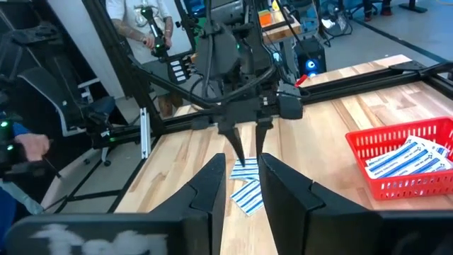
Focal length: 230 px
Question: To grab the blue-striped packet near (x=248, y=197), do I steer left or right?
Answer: right

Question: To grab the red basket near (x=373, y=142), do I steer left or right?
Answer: right

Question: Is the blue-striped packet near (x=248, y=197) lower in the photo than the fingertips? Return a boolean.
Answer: True

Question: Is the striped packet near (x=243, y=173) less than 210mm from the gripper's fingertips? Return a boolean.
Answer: False

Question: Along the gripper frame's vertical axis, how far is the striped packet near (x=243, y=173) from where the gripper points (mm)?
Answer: down: 207

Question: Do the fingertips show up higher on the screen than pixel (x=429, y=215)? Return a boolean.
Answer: True

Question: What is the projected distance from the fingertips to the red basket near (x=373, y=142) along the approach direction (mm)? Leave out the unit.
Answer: 262

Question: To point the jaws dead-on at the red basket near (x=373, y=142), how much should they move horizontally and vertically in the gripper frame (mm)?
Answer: right: 244, down: 108

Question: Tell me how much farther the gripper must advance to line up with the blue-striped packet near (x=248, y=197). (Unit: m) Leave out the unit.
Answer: 0.253

